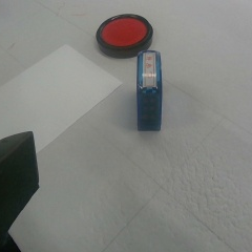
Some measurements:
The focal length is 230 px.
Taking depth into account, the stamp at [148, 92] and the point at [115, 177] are 7.8 cm apart.
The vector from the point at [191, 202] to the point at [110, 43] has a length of 19.3 cm.
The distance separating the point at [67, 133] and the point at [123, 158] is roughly 6.1 cm.
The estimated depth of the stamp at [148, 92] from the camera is 17.0 cm.
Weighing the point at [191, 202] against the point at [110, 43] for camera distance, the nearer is the point at [191, 202].
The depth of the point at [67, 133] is 22.2 cm.
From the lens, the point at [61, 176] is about 20.0 cm away.
